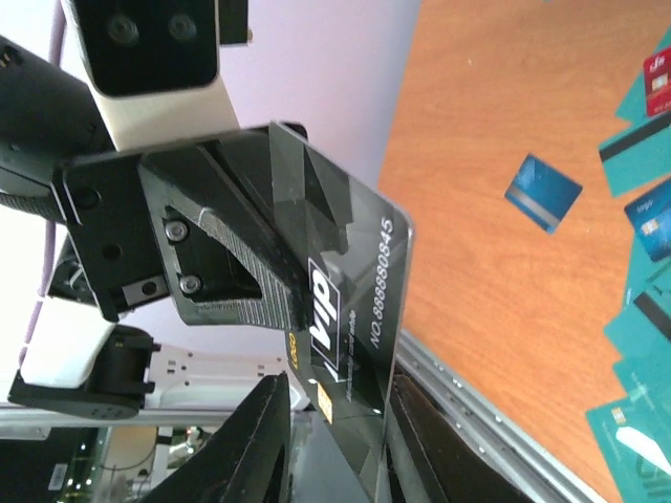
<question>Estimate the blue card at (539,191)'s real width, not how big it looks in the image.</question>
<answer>5.0 cm</answer>
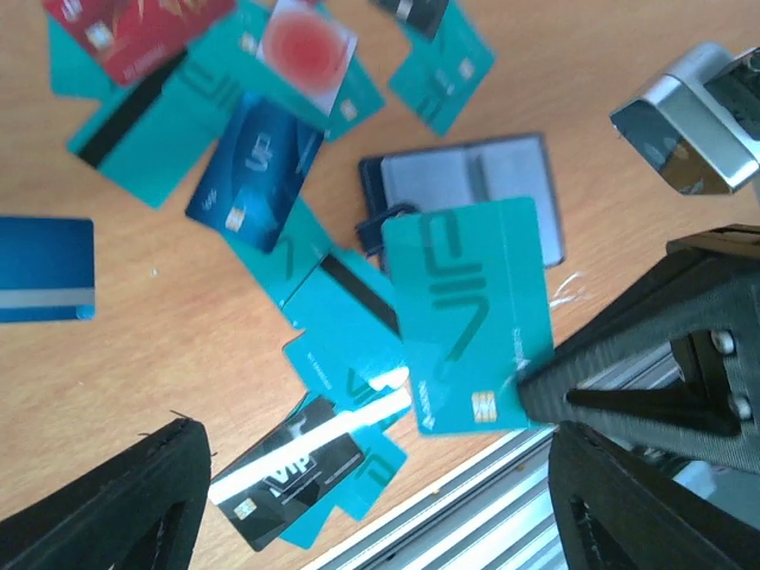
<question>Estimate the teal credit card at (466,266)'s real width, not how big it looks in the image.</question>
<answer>5.3 cm</answer>
